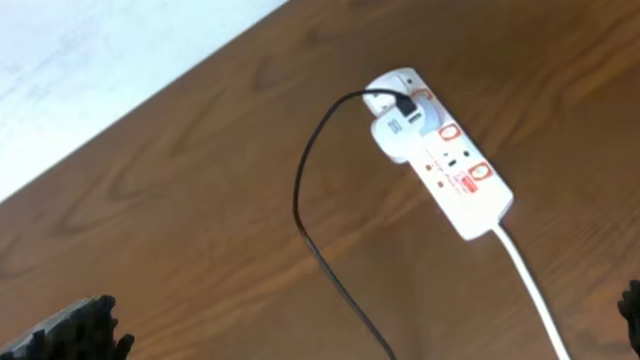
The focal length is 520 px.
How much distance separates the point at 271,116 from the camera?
66.1cm

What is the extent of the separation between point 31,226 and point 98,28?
30.9 cm

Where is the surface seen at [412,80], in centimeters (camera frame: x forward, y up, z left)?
(56.4, 11.0, -10.2)

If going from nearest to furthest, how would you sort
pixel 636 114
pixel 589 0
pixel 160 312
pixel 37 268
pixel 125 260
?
pixel 636 114 → pixel 589 0 → pixel 160 312 → pixel 125 260 → pixel 37 268

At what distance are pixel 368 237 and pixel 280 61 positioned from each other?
0.27m

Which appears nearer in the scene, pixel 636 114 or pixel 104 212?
pixel 636 114

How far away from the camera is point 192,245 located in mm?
643

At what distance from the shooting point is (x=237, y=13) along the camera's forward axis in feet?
2.28

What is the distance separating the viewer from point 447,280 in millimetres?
515

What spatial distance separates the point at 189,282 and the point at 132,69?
29.3 cm

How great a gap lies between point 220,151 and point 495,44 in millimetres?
363

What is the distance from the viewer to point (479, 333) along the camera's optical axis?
1.603ft

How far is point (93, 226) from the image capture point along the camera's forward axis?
2.337 feet

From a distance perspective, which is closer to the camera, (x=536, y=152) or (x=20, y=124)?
(x=536, y=152)

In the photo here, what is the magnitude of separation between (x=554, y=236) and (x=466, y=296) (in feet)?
0.34

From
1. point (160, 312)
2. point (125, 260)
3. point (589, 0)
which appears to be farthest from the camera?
point (125, 260)

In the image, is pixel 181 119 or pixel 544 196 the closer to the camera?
pixel 544 196

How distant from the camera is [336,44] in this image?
2.157ft

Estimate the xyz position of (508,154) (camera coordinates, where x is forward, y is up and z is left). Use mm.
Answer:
(530, 27, -197)

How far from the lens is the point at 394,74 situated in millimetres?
574

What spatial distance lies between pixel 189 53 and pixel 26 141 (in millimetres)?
249

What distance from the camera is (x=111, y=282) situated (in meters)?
0.67

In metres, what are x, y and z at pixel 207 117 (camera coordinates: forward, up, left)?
(0.700, 0.084, 0.149)
